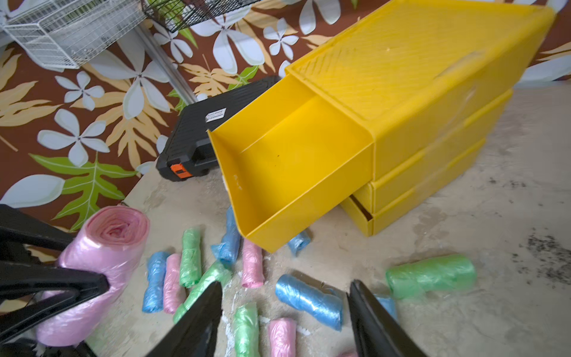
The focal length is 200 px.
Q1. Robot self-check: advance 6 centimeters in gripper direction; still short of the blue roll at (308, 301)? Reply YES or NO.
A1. YES

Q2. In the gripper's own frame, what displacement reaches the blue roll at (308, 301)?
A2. 1.3 inches right, 7.4 inches down and 4.8 inches forward

